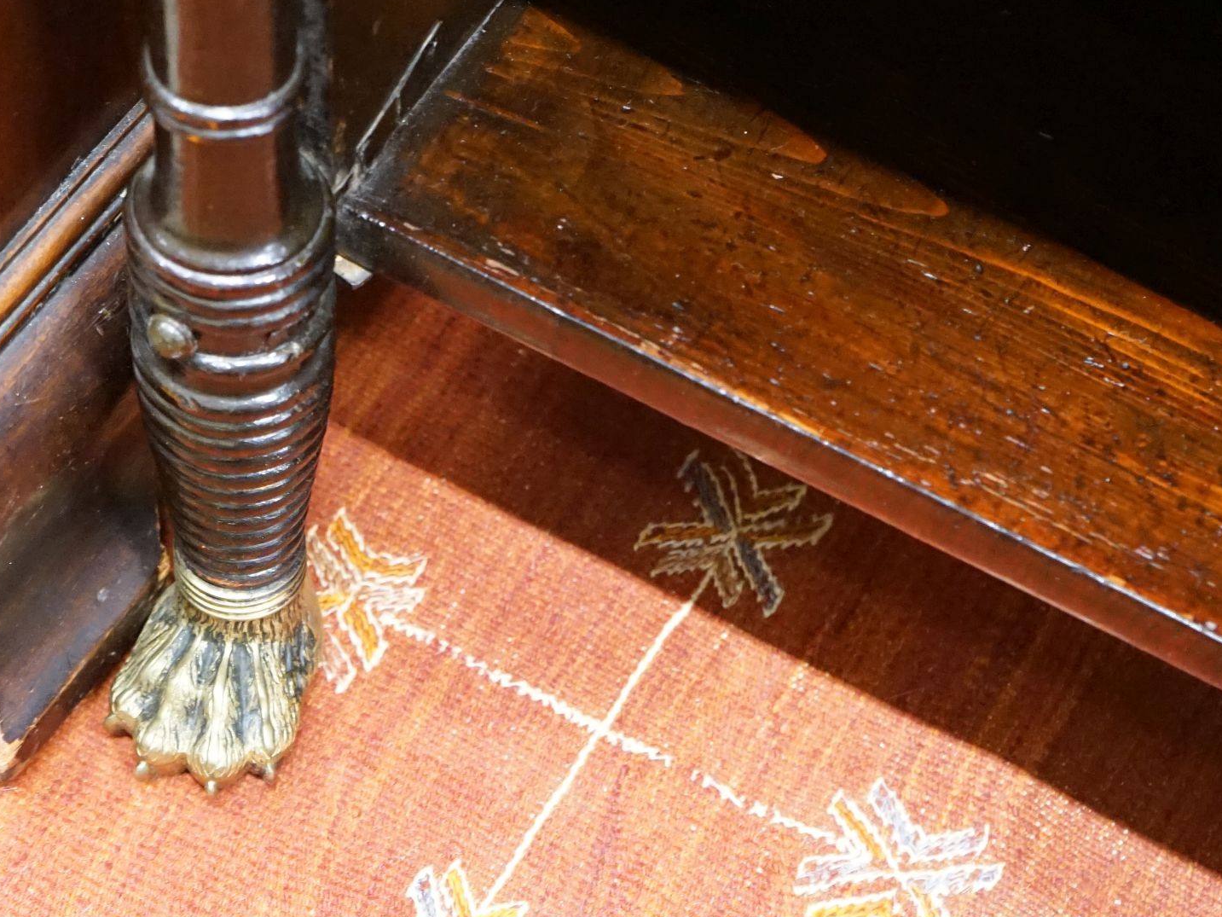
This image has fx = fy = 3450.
- i need the depth for the brass paw foot at <215, 688>
- 90.3cm
- How far from the camera would you say the spot at <250, 213> is?
- 77.2cm
- Can you tell how far the spot at <90, 159> is from the camera?
- 82.9cm
- Could you work out the distance between the spot at <190, 819> and the brass paw foot at <215, 688>?
- 3.8cm
- How far does the spot at <830, 735> lie from the point of view of this shot?
- 94.2cm
- From the viewpoint of this shot, is the spot at <190, 819> under 63cm away? Write 1 for yes and 0 for no.
- 0
- What's the length of the vector from the spot at <90, 159> to the spot at <830, 735>?
- 26.6cm
